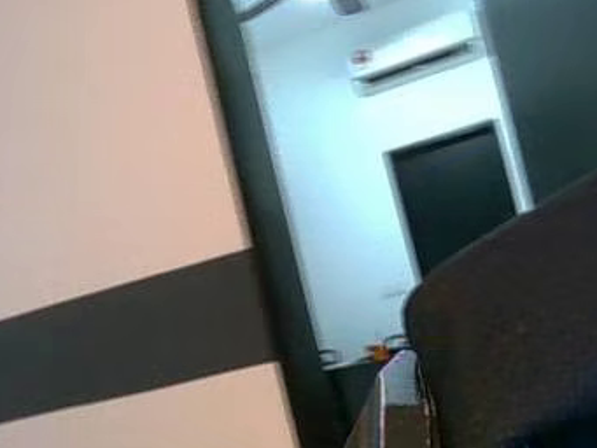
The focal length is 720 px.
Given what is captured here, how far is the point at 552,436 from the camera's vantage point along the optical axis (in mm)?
74

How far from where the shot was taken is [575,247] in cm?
8.9

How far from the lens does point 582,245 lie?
0.088 metres

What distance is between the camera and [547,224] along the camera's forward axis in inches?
3.68

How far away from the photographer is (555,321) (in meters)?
0.081

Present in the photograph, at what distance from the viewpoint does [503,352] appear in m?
0.081

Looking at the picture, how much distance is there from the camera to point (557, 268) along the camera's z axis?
0.284ft

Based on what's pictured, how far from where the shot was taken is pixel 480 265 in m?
0.091
